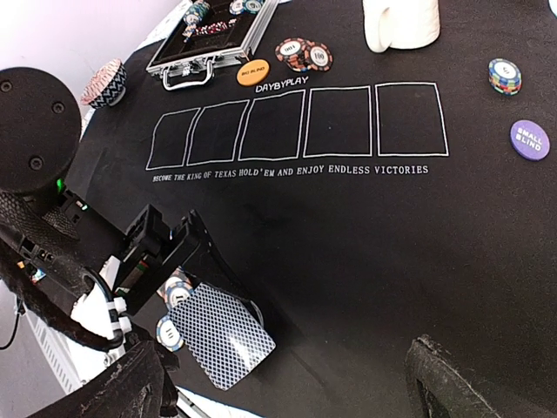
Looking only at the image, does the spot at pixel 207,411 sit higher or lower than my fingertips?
The spot at pixel 207,411 is lower in the image.
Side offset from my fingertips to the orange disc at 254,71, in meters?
I'd say 0.035 m to the left.
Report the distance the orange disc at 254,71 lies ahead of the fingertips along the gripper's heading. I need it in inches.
About 14.3 in.
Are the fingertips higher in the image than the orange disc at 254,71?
No.
